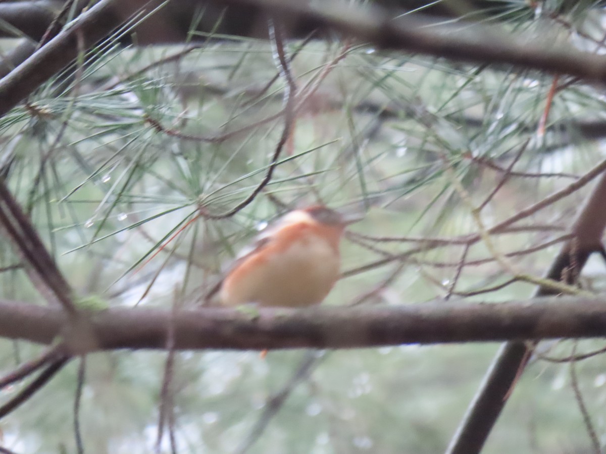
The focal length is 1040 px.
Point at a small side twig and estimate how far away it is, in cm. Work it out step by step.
Location: (288, 120)
Edge pixels: (230, 217), (279, 26)
Apparent size = √((279 - 230)² + (217 - 26)²) = 197 px
Real size ≈ 11.5 cm
Depth = focal length · real size / apparent size = 1040 · 11.5 / 197 = 60.7 cm
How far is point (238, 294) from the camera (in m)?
0.830
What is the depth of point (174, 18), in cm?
80.2
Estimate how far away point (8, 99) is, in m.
0.608
